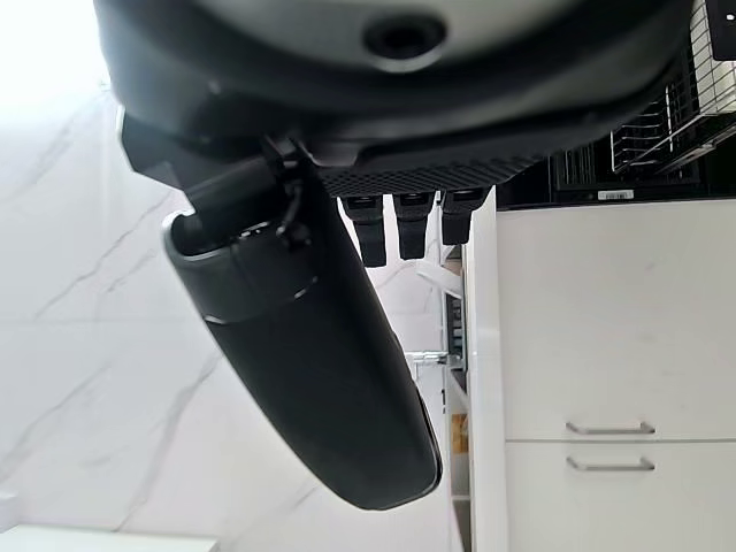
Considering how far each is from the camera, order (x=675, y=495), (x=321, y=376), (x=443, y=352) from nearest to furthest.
(x=321, y=376)
(x=675, y=495)
(x=443, y=352)

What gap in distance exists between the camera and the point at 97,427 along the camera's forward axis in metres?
1.105

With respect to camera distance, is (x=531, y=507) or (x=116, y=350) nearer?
(x=531, y=507)

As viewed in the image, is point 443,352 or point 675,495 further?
point 443,352

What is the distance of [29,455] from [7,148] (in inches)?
41.57

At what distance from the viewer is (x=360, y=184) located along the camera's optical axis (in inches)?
2.83

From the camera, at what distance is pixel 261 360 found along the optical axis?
64 mm

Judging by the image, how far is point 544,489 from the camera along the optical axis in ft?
1.829

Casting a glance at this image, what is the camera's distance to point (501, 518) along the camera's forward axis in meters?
0.530

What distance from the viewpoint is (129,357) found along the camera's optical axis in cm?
111.3

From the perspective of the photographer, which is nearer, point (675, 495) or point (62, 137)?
point (675, 495)

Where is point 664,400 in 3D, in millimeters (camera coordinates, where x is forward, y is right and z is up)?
(549, 473, -183)

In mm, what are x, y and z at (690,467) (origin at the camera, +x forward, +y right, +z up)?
(539, 511, -287)

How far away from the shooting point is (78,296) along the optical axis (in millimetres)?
1142

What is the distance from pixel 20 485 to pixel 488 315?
1.549 metres

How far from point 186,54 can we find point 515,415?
637 mm

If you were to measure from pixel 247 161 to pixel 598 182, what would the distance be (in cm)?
68.2

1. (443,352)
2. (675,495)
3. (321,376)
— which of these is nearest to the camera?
(321,376)

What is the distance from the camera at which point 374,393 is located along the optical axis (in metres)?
0.070

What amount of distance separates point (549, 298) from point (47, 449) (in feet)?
4.995

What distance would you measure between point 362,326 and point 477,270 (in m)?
0.518

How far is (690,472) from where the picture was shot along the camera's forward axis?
0.539m

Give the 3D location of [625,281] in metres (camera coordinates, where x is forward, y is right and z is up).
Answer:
(0.566, 0.422, 0.008)
